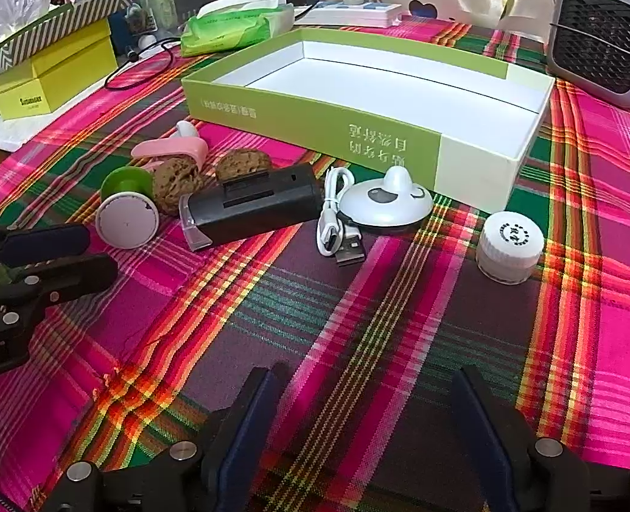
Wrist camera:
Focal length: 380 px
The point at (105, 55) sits 45.8cm from the camera.
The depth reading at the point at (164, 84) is 36.0cm.
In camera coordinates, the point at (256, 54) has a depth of 29.6cm.
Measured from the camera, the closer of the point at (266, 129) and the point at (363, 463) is the point at (363, 463).
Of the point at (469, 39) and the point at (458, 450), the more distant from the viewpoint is the point at (469, 39).
